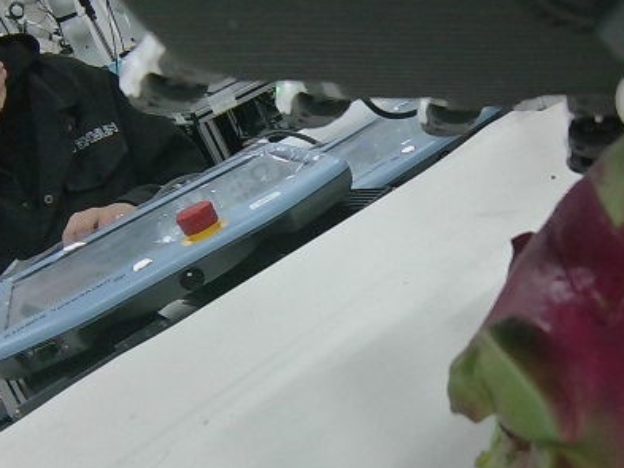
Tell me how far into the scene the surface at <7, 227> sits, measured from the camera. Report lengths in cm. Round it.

109 cm.

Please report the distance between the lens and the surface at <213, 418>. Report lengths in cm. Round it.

Roughly 34 cm from the viewpoint.

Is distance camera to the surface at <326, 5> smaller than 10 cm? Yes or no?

Yes

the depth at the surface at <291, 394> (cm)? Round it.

Around 33 cm.

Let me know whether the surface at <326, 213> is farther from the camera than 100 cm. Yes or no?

No

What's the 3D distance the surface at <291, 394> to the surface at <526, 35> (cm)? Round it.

I get 26 cm.

